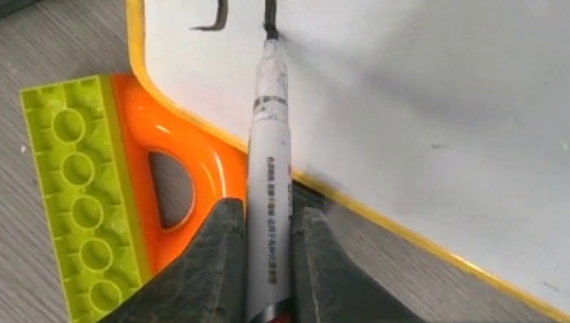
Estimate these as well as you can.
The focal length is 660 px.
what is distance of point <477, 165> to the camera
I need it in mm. 180
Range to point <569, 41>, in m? 0.132
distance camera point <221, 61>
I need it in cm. 19.8
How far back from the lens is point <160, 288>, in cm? 9.6
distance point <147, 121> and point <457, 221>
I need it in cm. 11.8
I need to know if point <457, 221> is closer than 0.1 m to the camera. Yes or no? no
